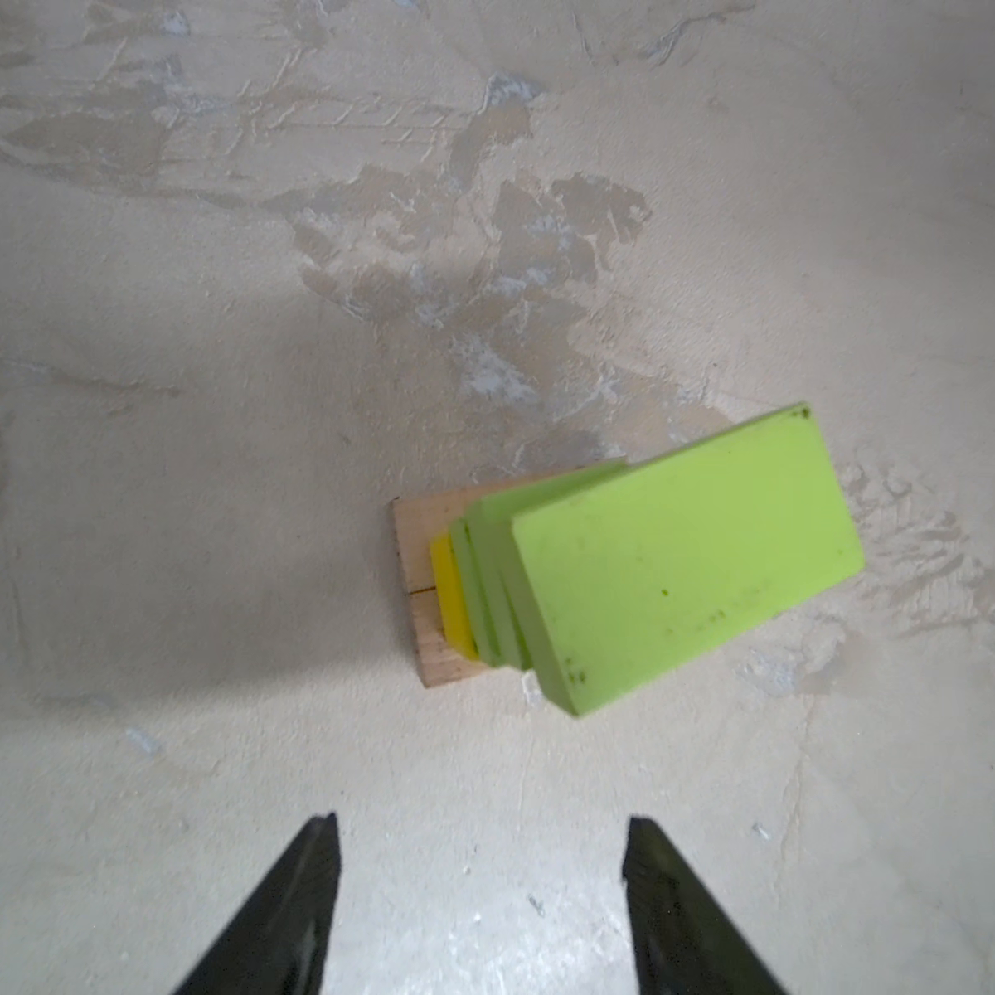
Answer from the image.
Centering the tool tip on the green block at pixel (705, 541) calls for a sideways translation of 4cm to the right.
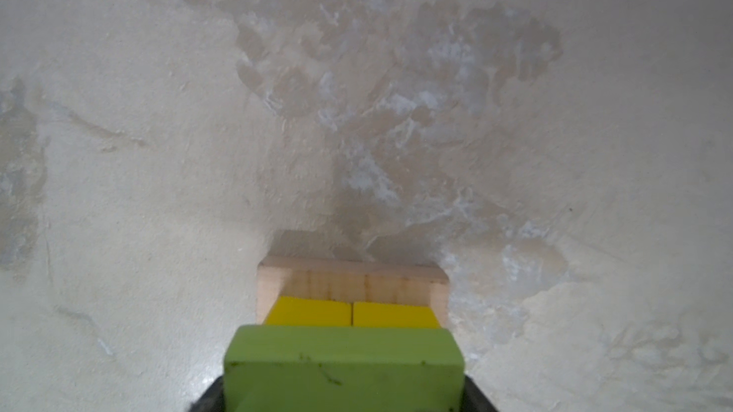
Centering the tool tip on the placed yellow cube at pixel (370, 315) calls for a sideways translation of 1cm to the right.
